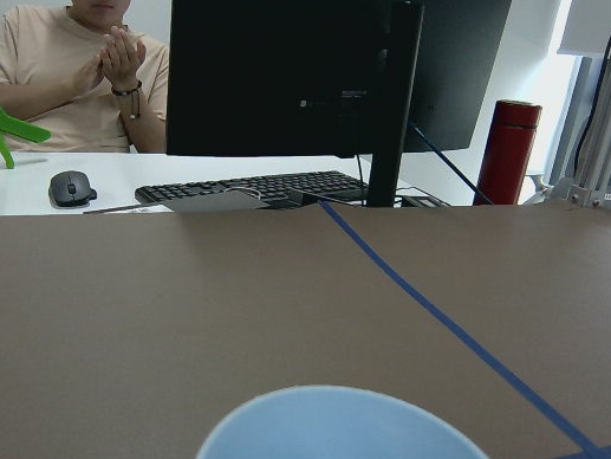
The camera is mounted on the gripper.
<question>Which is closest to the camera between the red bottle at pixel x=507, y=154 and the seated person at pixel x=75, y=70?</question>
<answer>red bottle</answer>
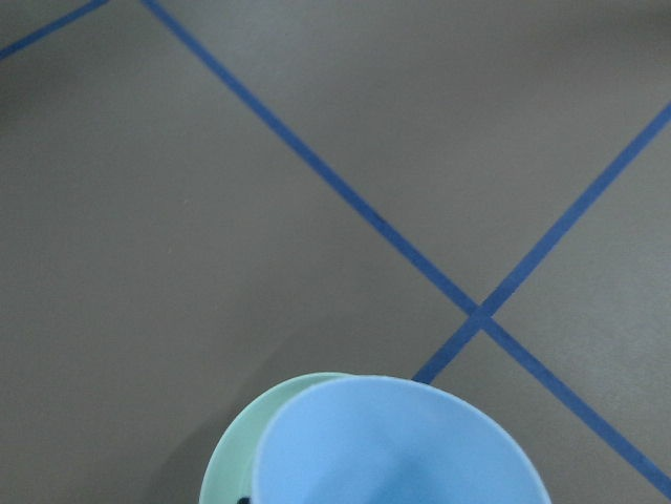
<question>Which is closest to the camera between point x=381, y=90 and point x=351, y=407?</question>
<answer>point x=351, y=407</answer>
